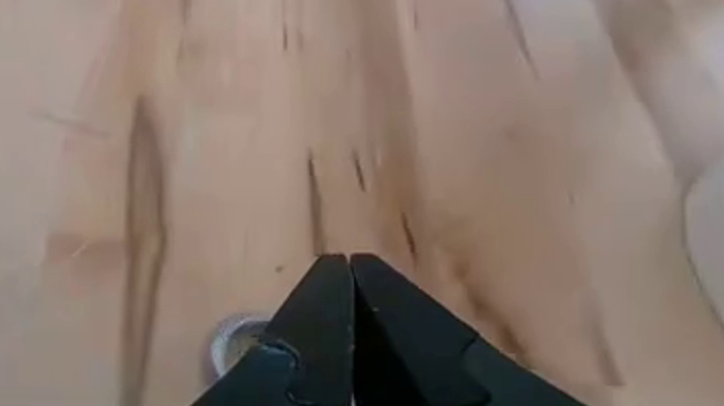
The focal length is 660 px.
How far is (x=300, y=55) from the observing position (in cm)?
19.1

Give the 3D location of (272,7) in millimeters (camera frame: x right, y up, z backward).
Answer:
(-28, 61, -201)

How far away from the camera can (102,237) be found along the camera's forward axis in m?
0.134

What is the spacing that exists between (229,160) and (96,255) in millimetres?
41

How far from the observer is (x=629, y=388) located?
0.516 ft

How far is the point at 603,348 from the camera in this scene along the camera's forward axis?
0.532 feet

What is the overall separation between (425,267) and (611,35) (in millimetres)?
151

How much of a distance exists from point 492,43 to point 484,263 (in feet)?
0.311

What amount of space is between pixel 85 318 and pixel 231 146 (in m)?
0.057

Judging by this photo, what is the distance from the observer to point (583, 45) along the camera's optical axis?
9.70 inches

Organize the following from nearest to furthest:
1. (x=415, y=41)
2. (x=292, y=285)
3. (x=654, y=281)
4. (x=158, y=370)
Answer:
(x=158, y=370), (x=292, y=285), (x=654, y=281), (x=415, y=41)

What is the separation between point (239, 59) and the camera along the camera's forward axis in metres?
0.181

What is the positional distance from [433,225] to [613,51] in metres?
0.128

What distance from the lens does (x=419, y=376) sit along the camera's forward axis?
0.222 ft

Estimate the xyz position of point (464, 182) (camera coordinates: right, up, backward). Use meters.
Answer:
(0.027, 0.006, -0.181)

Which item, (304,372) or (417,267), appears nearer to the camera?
(304,372)

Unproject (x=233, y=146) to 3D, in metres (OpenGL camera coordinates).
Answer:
(-0.032, 0.014, -0.161)

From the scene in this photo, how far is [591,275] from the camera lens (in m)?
0.175

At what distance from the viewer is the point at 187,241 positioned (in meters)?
0.140

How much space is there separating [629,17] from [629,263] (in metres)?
0.133

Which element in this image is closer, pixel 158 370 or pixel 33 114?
pixel 158 370

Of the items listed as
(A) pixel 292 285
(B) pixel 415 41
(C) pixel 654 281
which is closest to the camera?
(A) pixel 292 285

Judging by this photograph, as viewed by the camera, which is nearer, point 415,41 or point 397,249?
point 397,249
